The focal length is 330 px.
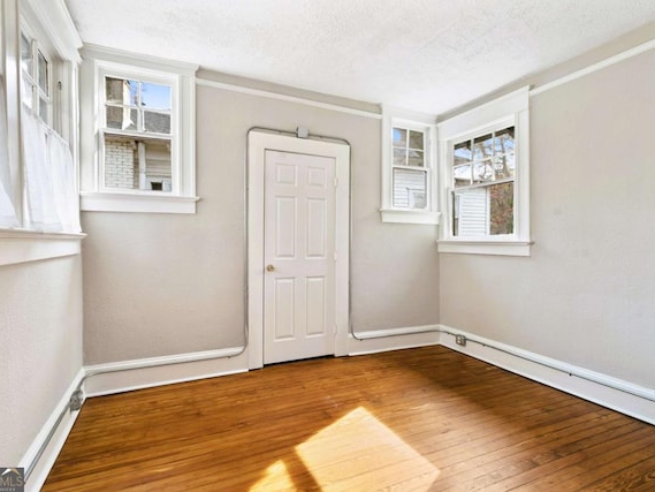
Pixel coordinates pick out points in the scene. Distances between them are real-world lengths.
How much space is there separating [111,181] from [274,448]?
96.7 inches

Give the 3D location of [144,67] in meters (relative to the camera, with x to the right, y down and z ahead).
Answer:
(-1.55, -1.51, 2.79)

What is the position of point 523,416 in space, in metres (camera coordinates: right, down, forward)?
(1.39, 1.21, 2.41)

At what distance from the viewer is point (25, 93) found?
179cm

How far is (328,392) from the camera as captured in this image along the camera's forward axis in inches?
109

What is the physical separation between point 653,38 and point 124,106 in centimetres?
399

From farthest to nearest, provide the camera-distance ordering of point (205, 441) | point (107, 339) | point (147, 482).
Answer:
point (107, 339)
point (205, 441)
point (147, 482)

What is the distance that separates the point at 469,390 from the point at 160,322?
8.86 ft

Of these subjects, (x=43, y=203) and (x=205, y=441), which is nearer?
(x=43, y=203)

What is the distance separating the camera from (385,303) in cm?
385

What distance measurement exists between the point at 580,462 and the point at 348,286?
2243 millimetres

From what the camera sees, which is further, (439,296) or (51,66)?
(439,296)

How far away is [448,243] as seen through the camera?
3.98 metres

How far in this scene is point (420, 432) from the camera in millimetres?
2192

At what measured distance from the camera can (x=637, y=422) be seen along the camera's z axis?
2.36 m

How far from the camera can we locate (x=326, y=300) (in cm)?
357

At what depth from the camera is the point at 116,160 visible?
111 inches

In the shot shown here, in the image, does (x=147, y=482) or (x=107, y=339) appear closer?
(x=147, y=482)

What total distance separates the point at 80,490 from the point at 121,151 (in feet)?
7.92

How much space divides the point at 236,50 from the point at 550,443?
3555 mm

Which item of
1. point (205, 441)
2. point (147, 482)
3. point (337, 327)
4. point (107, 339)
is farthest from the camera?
point (337, 327)

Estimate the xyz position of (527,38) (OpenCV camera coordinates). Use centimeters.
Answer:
(150, -155, 254)

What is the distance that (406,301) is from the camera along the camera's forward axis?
397cm
